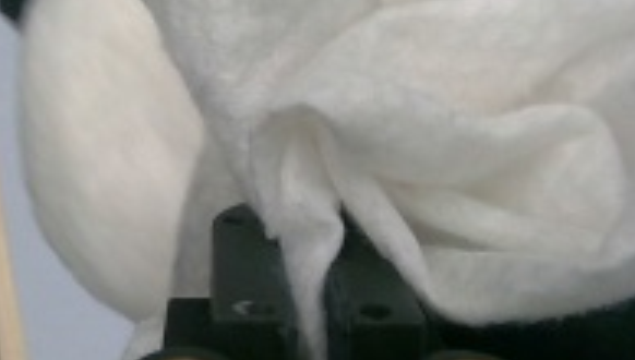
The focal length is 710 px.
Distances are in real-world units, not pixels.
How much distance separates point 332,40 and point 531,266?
0.039 meters

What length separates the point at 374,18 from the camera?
0.320ft

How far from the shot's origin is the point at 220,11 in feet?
0.310

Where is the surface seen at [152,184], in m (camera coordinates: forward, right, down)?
(0.115, -0.027, 0.001)

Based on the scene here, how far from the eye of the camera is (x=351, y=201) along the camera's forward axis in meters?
0.097

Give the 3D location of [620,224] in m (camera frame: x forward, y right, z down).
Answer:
(0.097, 0.038, 0.006)

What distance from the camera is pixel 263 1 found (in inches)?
3.77

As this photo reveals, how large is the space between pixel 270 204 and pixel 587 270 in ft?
0.135

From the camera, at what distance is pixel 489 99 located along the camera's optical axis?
0.325 feet

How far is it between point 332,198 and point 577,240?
0.032m

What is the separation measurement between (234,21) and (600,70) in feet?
0.157

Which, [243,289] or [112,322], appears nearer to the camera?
[243,289]

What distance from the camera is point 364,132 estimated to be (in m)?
0.093

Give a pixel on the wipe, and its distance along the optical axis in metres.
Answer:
(505, 109), 0.100 metres

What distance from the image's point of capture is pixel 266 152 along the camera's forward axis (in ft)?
0.310

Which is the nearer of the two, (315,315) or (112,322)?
(315,315)

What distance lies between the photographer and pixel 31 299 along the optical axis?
239 millimetres
